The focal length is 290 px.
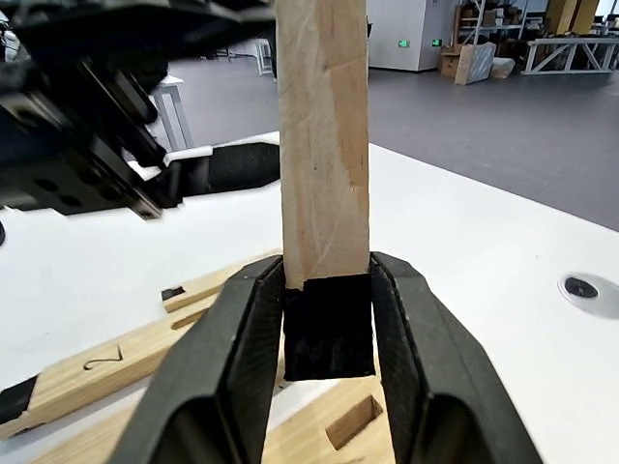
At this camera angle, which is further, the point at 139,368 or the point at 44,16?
the point at 139,368

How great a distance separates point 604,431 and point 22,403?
15.09 inches

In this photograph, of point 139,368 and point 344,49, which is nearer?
point 344,49

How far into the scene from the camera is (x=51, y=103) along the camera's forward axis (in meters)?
0.10

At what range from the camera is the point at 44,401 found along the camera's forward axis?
0.20 meters

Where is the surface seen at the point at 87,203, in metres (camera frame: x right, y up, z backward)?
(-0.097, 0.018, -0.122)

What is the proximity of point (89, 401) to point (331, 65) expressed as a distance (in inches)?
10.54

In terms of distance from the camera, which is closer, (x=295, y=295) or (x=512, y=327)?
(x=295, y=295)

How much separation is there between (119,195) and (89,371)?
0.541 feet

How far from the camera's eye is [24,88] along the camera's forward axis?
93 millimetres

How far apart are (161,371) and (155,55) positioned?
102 mm

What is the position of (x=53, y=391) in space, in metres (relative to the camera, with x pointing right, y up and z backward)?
(-0.186, -0.100, -0.202)

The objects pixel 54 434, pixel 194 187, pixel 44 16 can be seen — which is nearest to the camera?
pixel 44 16

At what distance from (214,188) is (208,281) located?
0.531ft

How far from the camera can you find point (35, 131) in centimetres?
10.0

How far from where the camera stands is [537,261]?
30.7 cm

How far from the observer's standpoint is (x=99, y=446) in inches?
7.03

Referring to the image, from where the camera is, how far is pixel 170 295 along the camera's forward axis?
0.28 m

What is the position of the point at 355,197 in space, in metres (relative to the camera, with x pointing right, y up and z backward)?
(0.011, 0.016, -0.093)

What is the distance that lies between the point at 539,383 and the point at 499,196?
11.48 inches

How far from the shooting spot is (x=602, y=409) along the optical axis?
0.617 ft

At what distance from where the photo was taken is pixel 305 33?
0.09 metres

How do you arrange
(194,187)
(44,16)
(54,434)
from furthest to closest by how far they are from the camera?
(54,434), (194,187), (44,16)
